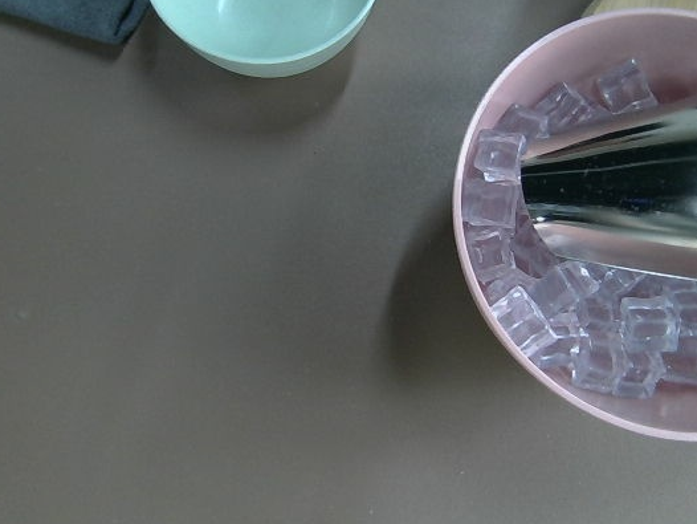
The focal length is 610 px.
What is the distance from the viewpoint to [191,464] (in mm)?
341

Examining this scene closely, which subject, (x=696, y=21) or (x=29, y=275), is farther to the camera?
(x=29, y=275)

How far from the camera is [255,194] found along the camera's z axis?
1.212 ft

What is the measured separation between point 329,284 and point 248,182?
3.12 inches

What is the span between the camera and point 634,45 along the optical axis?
30.1 centimetres

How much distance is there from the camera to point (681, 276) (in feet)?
0.935

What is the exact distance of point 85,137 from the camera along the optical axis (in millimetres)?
377

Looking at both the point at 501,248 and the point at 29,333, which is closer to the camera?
the point at 501,248

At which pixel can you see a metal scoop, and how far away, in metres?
(659,204), 0.268 metres

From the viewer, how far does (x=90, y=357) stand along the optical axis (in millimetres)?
353

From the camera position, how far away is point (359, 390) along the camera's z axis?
0.348 meters

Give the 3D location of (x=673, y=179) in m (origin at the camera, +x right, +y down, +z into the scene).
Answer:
(0.144, -0.036, 0.266)

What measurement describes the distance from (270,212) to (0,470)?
0.204 metres

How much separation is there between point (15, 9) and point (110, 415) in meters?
0.255

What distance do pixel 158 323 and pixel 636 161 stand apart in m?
0.266

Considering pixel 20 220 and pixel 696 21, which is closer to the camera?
pixel 696 21

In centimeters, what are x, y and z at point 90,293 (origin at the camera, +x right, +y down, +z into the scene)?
(-14.9, 1.8, 36.0)

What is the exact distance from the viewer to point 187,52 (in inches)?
15.23
